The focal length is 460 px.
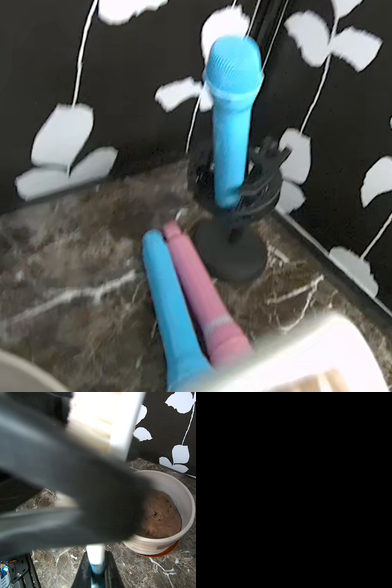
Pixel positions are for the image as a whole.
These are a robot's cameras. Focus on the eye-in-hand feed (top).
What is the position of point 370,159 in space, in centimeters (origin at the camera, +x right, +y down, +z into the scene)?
(27.7, -5.4, 70.3)

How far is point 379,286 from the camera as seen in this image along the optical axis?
0.750 m

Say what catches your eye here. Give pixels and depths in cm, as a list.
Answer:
- black stand (234, 240): 67.0 cm
- pink handle (200, 291): 58.4 cm

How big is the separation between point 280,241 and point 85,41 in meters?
0.370

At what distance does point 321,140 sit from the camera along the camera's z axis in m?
0.763

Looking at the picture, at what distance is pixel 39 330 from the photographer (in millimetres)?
547

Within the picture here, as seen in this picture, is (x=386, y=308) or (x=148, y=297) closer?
(x=148, y=297)

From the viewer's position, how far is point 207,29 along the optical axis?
2.336ft

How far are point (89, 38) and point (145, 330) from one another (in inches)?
12.85

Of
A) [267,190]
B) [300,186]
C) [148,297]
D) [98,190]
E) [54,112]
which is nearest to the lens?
[267,190]

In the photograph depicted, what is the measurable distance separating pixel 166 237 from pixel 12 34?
27.2 cm

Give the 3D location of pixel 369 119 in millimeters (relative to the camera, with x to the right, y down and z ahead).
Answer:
(269, -112, 685)

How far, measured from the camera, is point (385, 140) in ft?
2.209

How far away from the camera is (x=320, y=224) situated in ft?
2.663

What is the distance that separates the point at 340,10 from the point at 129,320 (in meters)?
0.501

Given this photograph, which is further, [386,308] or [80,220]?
[386,308]

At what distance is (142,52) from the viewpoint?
0.667m

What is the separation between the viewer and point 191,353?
510mm
